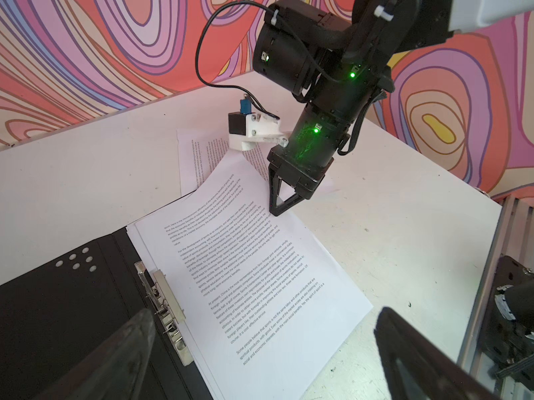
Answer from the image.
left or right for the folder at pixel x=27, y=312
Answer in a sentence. The side of the gripper that the folder at pixel x=27, y=312 is on is the left.
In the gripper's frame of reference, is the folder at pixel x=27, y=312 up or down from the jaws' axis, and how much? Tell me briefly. It's 0.142 m down.
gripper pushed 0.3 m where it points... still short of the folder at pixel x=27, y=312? No.
